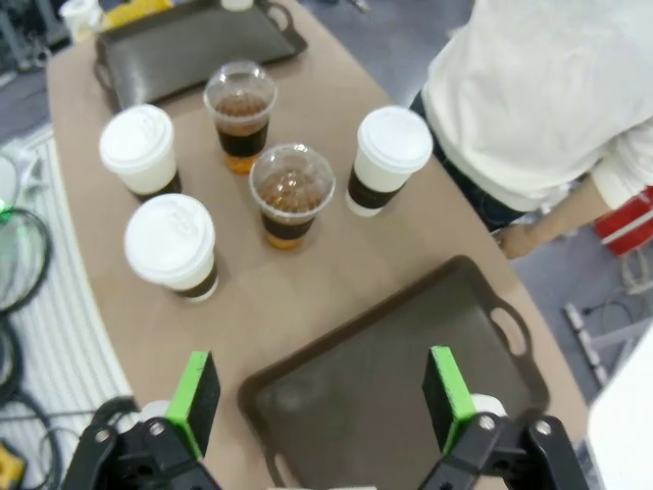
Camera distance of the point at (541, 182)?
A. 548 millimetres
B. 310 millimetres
A. 548 millimetres
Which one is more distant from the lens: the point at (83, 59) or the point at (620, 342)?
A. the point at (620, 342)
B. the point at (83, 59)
A. the point at (620, 342)
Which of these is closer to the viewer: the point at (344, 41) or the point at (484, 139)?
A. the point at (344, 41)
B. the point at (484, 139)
B. the point at (484, 139)
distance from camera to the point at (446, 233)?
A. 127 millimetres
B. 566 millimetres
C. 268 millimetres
B. 566 millimetres
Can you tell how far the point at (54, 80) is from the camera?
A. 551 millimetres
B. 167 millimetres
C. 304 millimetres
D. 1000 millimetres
A. 551 millimetres
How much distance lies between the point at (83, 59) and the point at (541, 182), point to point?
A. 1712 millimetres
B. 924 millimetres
B. 924 millimetres
